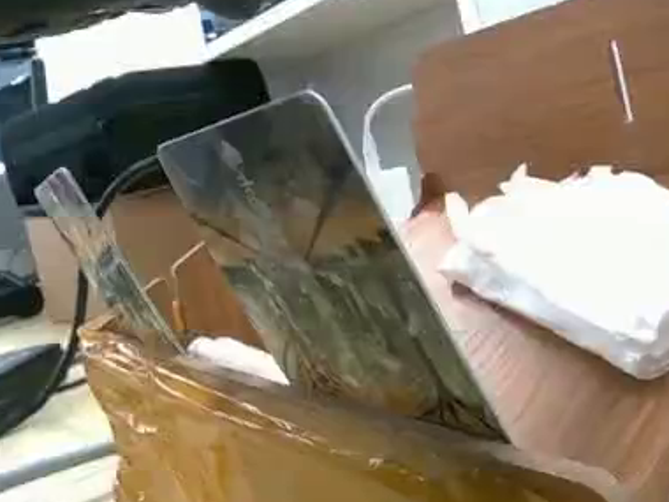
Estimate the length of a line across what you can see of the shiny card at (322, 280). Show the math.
Actual size ≈ 4.7 cm
Edges: (235, 117), (393, 412)
Size in pixels = sqrt((393 - 235)^2 + (412 - 117)^2) = 335 px
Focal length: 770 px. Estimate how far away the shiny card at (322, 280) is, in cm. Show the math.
Depth = focal length * actual size / size in pixels = 770 * 4.7 / 335 = 10.8 cm
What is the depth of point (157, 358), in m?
0.186
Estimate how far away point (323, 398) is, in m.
0.123
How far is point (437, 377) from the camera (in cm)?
9.6
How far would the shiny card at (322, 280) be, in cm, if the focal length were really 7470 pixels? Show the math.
Depth = focal length * actual size / size in pixels = 7470 * 4.7 / 335 = 104.8 cm
